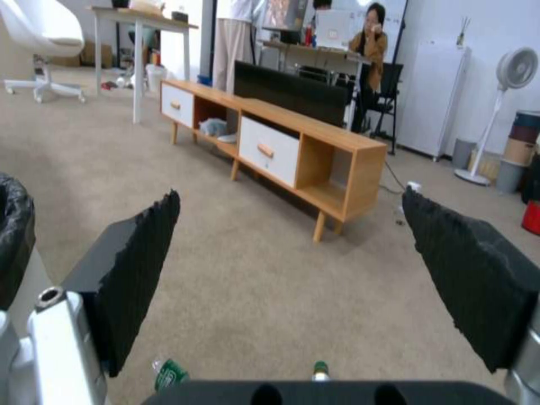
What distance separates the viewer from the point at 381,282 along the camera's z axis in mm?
1167

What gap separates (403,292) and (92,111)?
2.878 metres

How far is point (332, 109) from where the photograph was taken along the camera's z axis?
5.122 feet

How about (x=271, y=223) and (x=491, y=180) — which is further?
(x=491, y=180)

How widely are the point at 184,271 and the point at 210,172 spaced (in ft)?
2.922

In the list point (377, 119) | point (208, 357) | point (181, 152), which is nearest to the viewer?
point (208, 357)

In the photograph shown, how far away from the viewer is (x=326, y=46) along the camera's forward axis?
2682mm

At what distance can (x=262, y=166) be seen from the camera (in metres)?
1.539

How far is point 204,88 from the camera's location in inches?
83.42

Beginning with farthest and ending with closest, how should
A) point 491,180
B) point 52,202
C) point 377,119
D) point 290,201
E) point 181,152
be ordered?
point 377,119 → point 491,180 → point 181,152 → point 290,201 → point 52,202

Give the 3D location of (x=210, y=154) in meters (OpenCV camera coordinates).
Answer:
(-0.470, -0.285, 2.135)

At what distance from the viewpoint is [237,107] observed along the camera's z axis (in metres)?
1.666

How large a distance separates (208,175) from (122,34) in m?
4.769

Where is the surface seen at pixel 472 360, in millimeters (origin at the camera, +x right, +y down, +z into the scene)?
(666, 387, 896)

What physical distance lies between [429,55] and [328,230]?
2.930 metres

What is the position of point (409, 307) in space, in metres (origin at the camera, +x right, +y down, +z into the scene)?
(0.539, 0.304, 1.062)

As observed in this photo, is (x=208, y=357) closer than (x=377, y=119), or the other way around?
(x=208, y=357)

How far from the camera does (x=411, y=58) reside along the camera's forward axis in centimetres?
372.6

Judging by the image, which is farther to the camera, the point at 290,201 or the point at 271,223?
the point at 290,201

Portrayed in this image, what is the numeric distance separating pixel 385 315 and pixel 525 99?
337.2 cm

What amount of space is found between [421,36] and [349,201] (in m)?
3.371

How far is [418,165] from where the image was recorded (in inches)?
122.95

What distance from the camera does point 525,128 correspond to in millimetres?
2650
